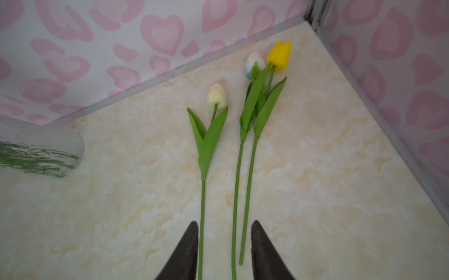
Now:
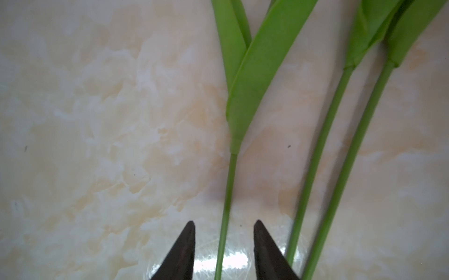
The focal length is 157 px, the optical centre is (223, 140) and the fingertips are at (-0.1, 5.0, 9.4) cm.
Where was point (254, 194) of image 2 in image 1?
[214, 199]
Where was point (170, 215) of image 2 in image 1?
[176, 217]
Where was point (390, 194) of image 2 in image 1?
[272, 189]
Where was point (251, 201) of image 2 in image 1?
[213, 203]
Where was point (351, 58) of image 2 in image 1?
[242, 137]
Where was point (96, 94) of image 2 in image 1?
[144, 164]
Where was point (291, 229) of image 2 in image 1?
[233, 214]
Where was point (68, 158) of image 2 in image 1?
[128, 196]
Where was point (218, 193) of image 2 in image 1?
[198, 201]
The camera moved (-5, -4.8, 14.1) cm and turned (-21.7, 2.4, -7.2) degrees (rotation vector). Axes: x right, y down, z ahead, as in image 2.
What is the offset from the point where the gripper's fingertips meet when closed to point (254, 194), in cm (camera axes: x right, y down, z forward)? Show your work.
Match in image 1: (214, 199)
Lens distortion: small
Without the rotation = (214, 199) rotated by (21.7, -2.4, 7.2) degrees = (205, 135)
Disparity in y = 135 - 194 = -59 px
Pixels from centre = 135 - 140 = -5 px
Depth = (focal length * move down - pixels from centre * move ahead) / disparity = (157 * (-4.8) - (-5) * 14.1) / (-59) = (-753.6 - (-70.5)) / (-59) = -683.1 / (-59) = 11.6 cm
Right of the camera: about 2.3 cm
Down from the camera: about 3.7 cm
Offset = (right, down, depth) - fingertips = (2.3, 3.7, 11.6) - (-0.1, 5.0, 9.4) = (2.4, -1.3, 2.2) cm
Between the fingers? no
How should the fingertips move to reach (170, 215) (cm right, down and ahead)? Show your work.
Match in image 1: (176, 217)
Lens distortion: small
Without the rotation = (176, 217) rotated by (21.7, -2.4, 7.2) degrees = (169, 147)
Disparity in y = 147 - 215 = -68 px
Pixels from centre = 147 - 140 = 7 px
Depth = (focal length * move down - pixels from centre * move ahead) / disparity = (157 * (-4.8) - 7 * 14.1) / (-68) = (-753.6 - 98.7) / (-68) = -852.3 / (-68) = 12.5 cm
Right of the camera: about -4.2 cm
Down from the camera: about 5.5 cm
Offset = (right, down, depth) - fingertips = (-4.2, 5.5, 12.5) - (-0.1, 5.0, 9.4) = (-4.1, 0.5, 3.1) cm
Between the fingers? no
